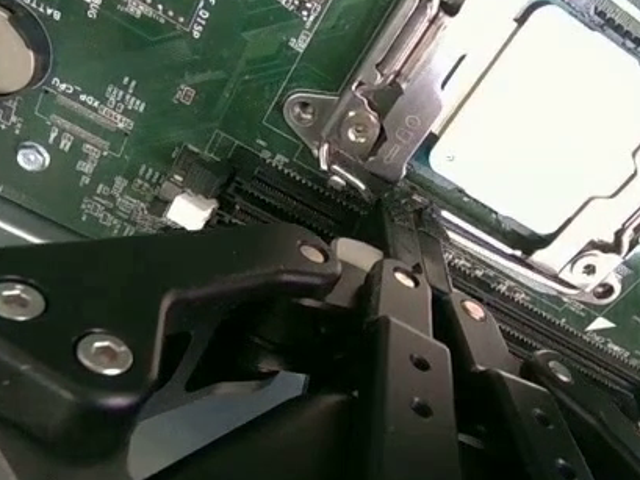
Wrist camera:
Along the camera's viewing axis, the spot at pixel 637,116 is 13.3 centimeters out.
The spot at pixel 100,174 has a depth from the camera of 16.1 centimeters.
The distance between the lens and the spot at pixel 258,447 is 7.3 centimeters.
Comparing the spot at pixel 579,194 and the spot at pixel 426,476, the more distant object is the spot at pixel 579,194.
The distance of the spot at pixel 100,174 from the spot at pixel 127,30 is about 3.8 centimeters.
The z-distance from the camera to the spot at pixel 82,305 is 7.6 centimeters.
